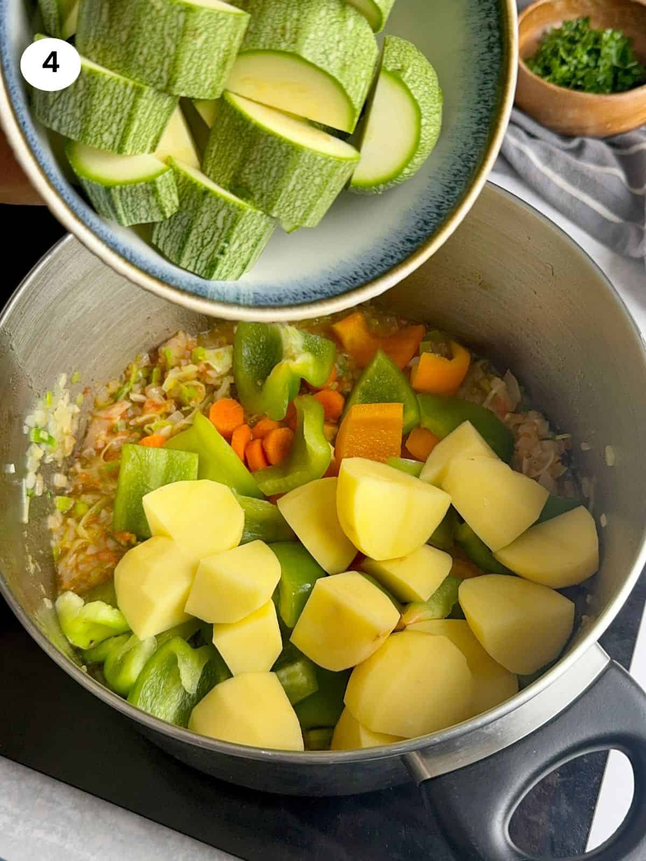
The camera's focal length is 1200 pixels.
**For a two-finger grasp, how wide is the potato chunk seen at <411, 686>?**
4.8 centimetres

**Looking at this picture, how long is the sliced zucchini seen at <398, 119>?**
4.9 centimetres

**which of the sliced zucchini seen at <398, 119> and the green bell pepper piece seen at <176, 680> does the camera see from farther away**
the green bell pepper piece

**depth check: the potato chunk seen at <411, 686> vs the green pepper strip seen at <301, 452>, which is farther**
the green pepper strip

